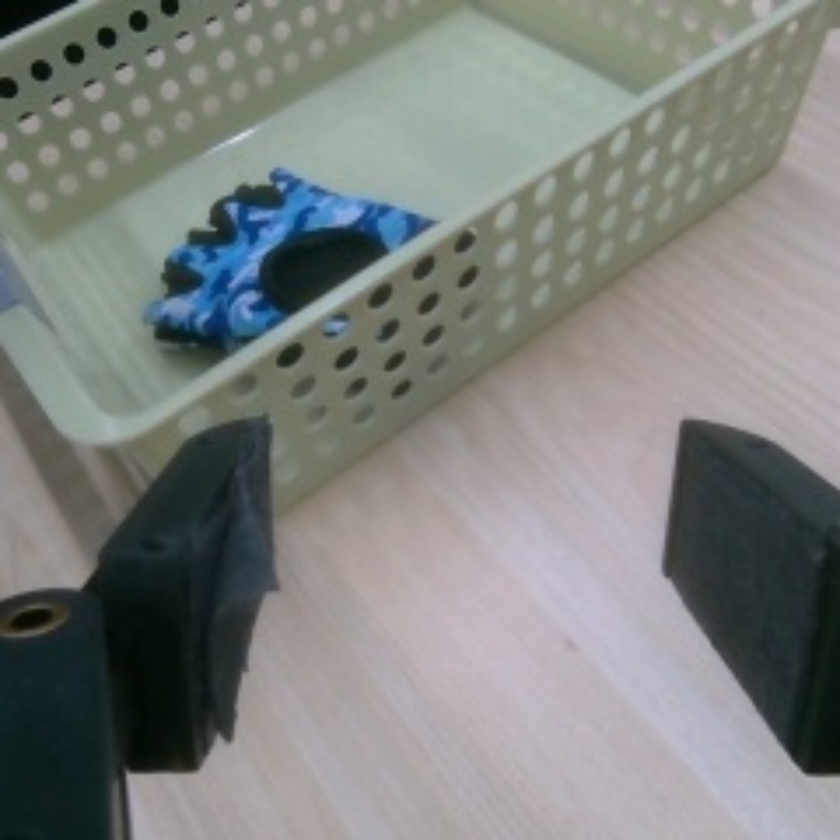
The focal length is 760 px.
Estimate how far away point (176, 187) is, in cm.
35.8
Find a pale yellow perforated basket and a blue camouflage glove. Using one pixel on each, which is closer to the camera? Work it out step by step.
Pale yellow perforated basket: pixel (358, 78), depth ~ 38.3 cm
Blue camouflage glove: pixel (295, 236), depth ~ 28.7 cm
Comparison: 28.7 < 38.3
Closer: blue camouflage glove
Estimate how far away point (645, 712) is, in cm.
20.7
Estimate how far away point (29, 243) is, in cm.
34.2
